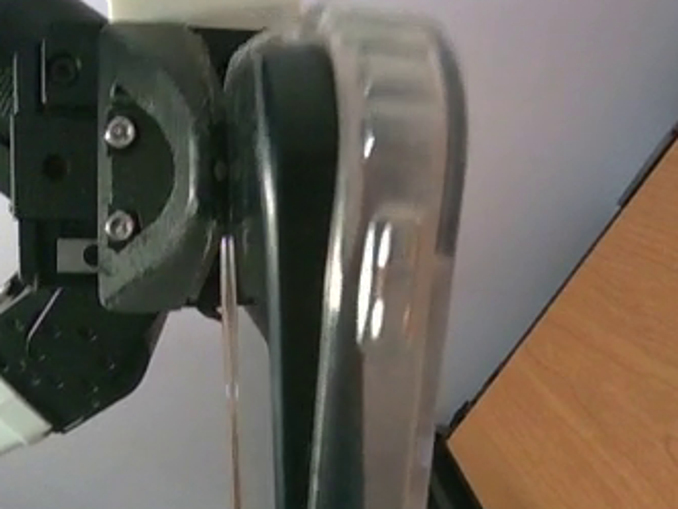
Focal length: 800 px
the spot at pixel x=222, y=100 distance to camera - 13.3 cm
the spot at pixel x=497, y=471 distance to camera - 56.9 cm
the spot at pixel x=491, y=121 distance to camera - 67.0 cm
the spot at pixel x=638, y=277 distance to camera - 55.6 cm
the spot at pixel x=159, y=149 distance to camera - 17.6 cm
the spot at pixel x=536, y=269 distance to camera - 70.8 cm
